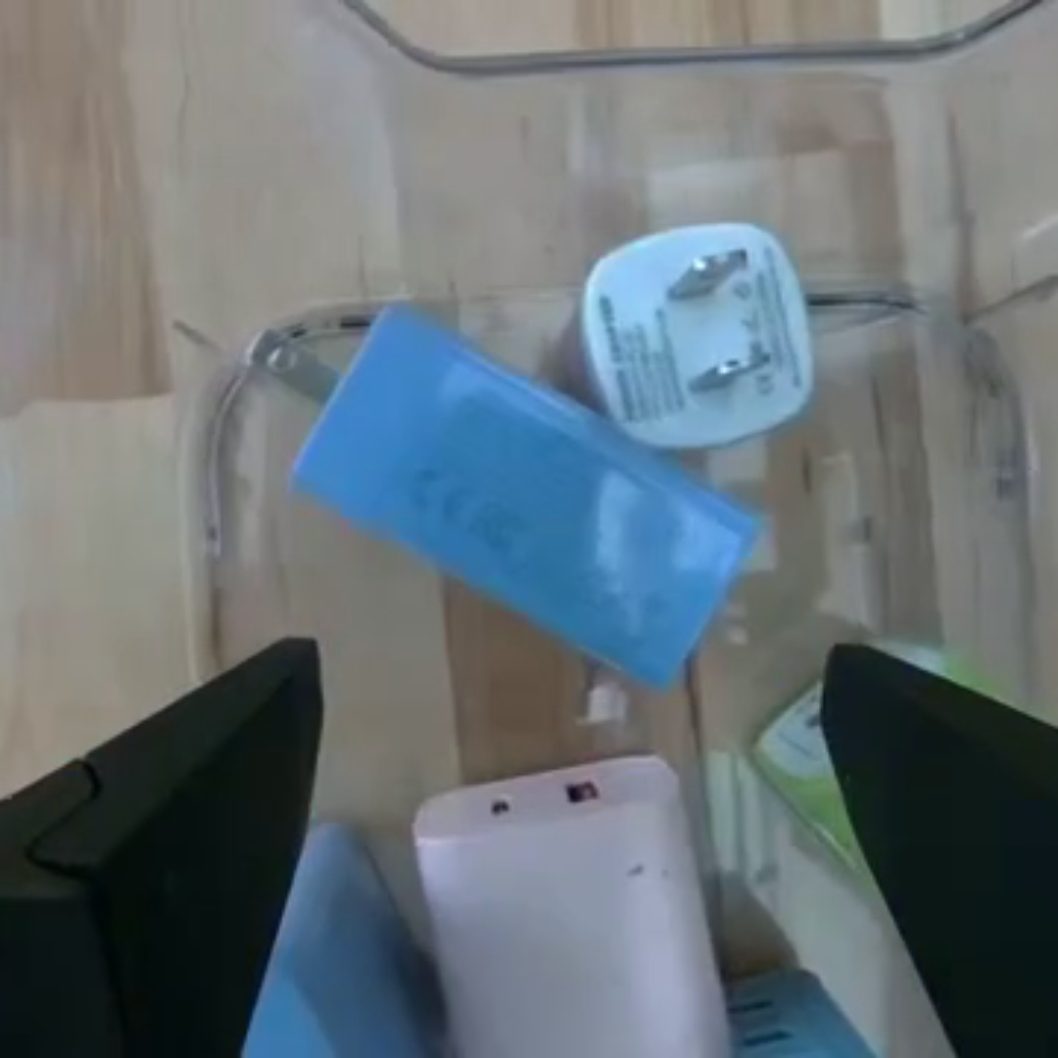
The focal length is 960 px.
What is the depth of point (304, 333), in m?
0.173
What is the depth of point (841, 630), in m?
0.175
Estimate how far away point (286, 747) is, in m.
0.093
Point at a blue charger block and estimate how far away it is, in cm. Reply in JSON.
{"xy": [471, 468], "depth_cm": 12.1}
